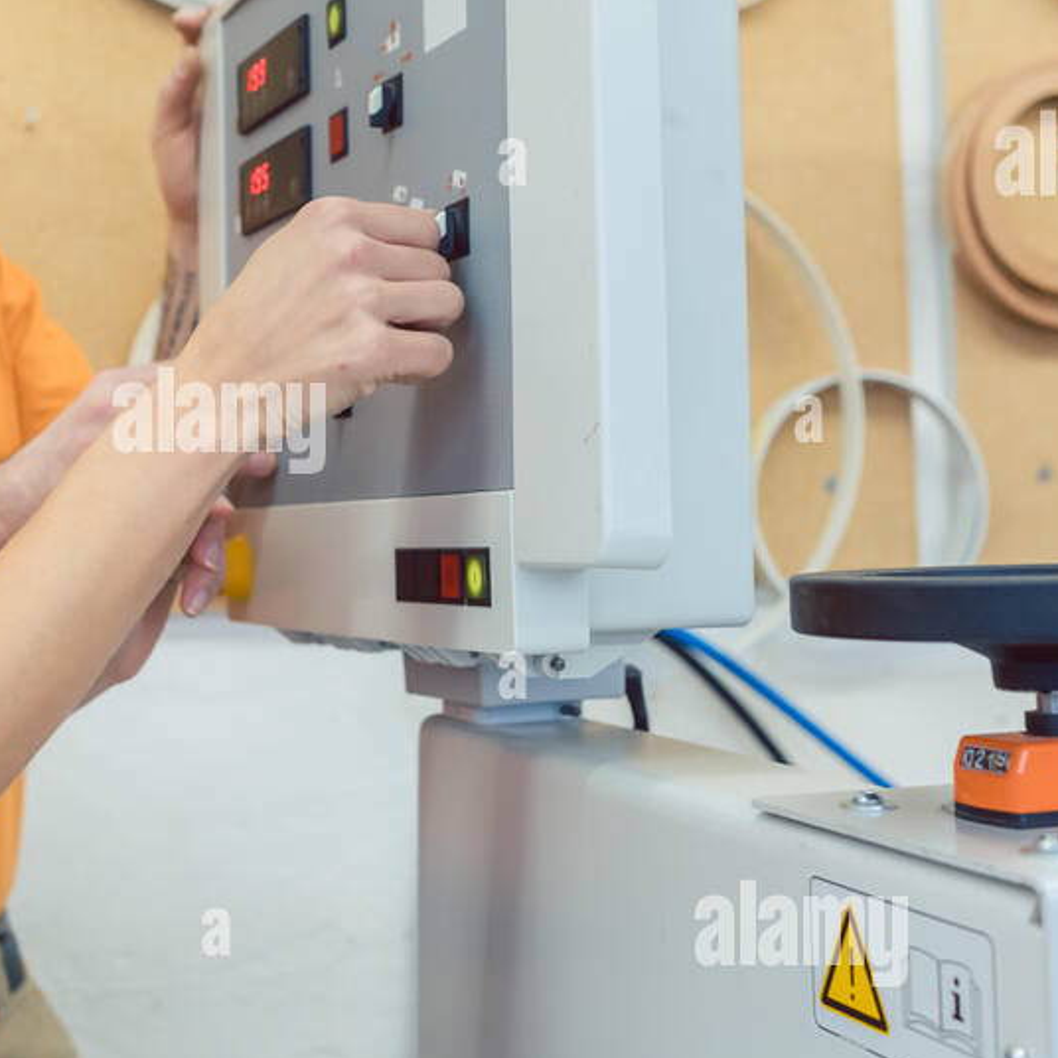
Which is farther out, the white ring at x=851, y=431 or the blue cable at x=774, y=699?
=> The white ring.
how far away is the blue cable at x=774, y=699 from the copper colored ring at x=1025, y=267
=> 50.8 cm.
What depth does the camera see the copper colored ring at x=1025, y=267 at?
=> 149.3 cm.
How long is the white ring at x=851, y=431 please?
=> 28.6 cm.
